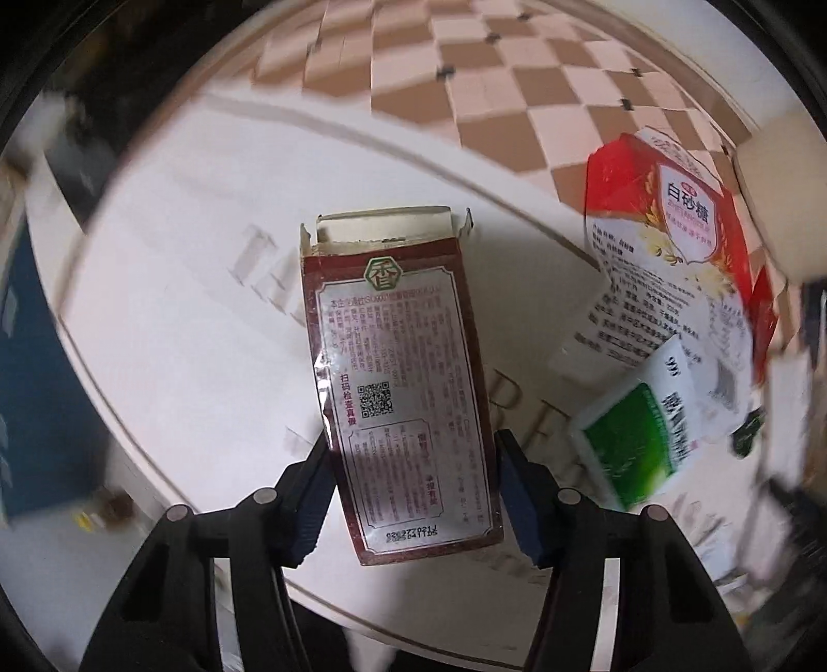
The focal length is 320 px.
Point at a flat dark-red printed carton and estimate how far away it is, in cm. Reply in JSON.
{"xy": [398, 372], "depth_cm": 10.1}
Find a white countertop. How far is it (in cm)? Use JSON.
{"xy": [181, 310], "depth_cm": 16.0}
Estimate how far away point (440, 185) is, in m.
0.165
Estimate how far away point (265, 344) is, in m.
0.158
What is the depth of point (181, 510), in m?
0.060
